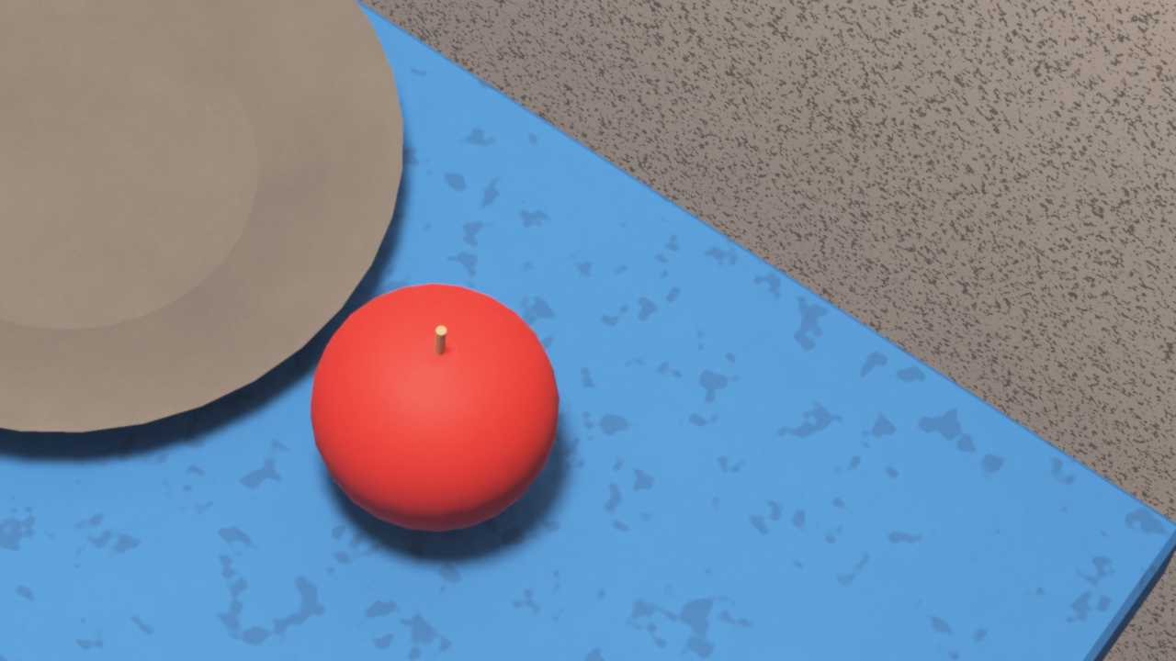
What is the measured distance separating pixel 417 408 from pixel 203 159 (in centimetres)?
12.3

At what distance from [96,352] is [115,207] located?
46mm

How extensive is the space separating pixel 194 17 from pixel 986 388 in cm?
40.9

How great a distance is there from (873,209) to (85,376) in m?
0.40

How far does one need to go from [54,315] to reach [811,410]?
19.4cm

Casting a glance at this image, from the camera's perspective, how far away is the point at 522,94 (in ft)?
4.33

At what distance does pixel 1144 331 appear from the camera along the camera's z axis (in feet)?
3.89

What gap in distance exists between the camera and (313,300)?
908mm

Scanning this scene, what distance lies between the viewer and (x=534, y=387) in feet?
2.84

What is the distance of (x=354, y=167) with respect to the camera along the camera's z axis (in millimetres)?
931

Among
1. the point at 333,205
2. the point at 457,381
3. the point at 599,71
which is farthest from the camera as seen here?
the point at 599,71

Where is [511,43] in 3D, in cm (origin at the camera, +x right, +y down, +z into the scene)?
(-2.8, -10.3, 129.7)

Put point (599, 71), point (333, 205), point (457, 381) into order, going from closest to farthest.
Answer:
1. point (457, 381)
2. point (333, 205)
3. point (599, 71)

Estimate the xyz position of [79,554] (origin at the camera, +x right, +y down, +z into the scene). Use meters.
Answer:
(-0.125, 0.055, 0.887)

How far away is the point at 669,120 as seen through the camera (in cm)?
126.9

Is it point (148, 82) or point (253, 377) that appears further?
point (148, 82)

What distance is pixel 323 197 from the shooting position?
0.93 meters

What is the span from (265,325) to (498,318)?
0.226 feet

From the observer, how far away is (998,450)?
921 millimetres

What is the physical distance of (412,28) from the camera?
52.44 inches

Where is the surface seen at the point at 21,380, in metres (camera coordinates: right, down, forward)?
(-0.140, 0.012, 0.895)

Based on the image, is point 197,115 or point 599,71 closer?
point 197,115
